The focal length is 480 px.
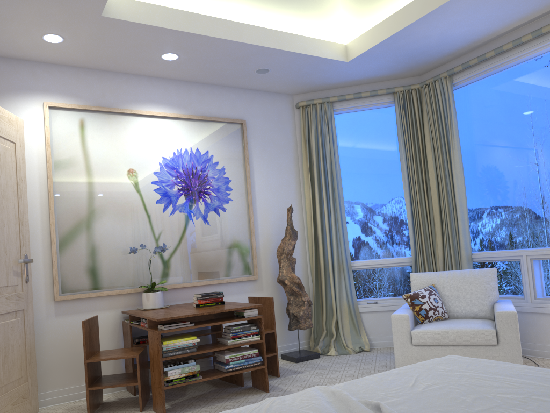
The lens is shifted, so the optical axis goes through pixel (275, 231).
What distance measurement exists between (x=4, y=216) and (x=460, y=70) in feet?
12.0

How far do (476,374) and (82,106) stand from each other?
3.33 metres

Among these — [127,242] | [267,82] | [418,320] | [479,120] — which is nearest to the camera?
[418,320]

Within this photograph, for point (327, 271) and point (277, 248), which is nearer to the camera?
point (277, 248)

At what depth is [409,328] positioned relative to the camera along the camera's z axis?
3.29m

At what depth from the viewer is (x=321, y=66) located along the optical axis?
4.05 meters

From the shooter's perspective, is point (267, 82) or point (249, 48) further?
point (267, 82)

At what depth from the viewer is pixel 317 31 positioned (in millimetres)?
3943

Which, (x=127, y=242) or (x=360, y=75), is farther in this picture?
(x=360, y=75)

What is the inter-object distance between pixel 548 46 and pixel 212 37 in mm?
2442

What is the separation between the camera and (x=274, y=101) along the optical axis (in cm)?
459

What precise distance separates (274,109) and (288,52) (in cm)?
90

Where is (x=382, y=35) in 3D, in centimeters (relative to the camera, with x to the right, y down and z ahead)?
(83, -150, 365)

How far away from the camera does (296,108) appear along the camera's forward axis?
470cm

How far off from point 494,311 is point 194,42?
2801mm

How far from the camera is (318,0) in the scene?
3.71 metres

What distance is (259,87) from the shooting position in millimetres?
4436

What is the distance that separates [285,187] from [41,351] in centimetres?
247

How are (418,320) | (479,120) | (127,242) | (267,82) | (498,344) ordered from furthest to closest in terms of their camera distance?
(267,82) → (479,120) → (127,242) → (418,320) → (498,344)

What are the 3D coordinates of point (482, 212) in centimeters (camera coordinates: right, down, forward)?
(177, -17, 406)

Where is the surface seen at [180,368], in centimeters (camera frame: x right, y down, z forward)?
(-59, 85, 295)

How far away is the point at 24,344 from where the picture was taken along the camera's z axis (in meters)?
3.10

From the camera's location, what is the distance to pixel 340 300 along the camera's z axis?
176 inches
